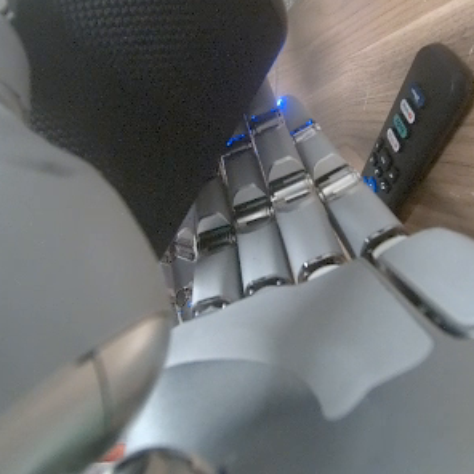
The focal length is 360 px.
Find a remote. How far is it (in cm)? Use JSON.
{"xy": [436, 92], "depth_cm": 18.2}
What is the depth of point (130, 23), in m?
0.081
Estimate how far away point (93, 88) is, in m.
0.085
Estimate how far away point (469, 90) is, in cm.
17.6
